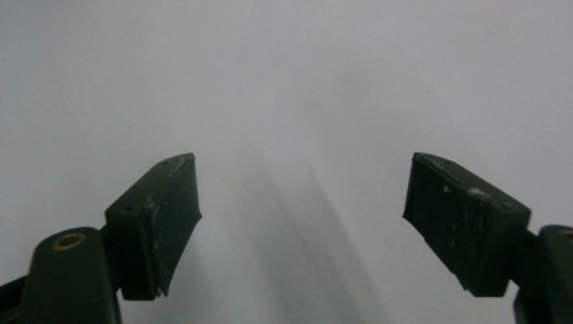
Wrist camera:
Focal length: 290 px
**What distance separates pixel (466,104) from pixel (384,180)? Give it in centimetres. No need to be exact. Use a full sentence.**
A string stretched from pixel (466,104) to pixel (384,180) would measure 8 cm.

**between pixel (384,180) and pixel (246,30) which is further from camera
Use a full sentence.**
Between pixel (384,180) and pixel (246,30), the object deeper in the scene is pixel (246,30).

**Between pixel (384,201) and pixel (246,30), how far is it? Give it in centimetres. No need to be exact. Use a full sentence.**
Pixel (384,201) lies at a distance from pixel (246,30) of about 13 cm.

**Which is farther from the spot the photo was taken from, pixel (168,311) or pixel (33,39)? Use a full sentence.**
For pixel (168,311) versus pixel (33,39), the deeper object is pixel (33,39).

